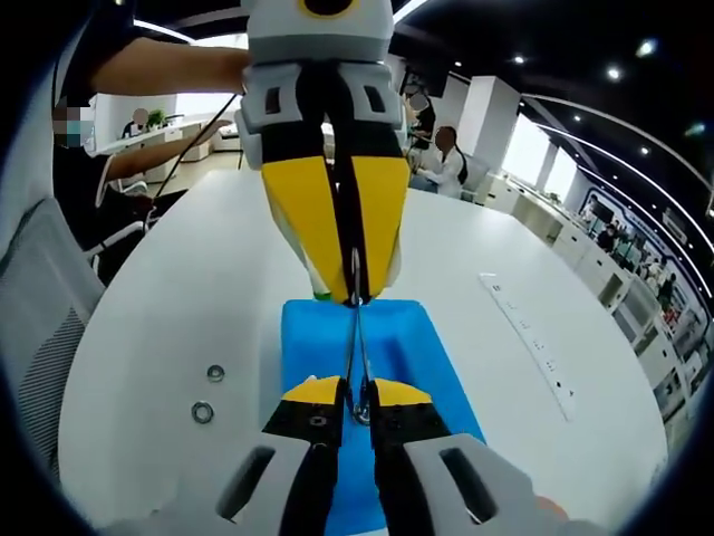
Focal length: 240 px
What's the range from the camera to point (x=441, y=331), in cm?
26 centimetres
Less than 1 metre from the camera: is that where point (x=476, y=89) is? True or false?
false
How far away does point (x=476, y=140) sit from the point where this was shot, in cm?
304 centimetres
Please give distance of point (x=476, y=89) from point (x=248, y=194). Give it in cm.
438 centimetres
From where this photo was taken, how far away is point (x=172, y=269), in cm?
23 centimetres
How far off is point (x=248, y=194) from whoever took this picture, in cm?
44 centimetres
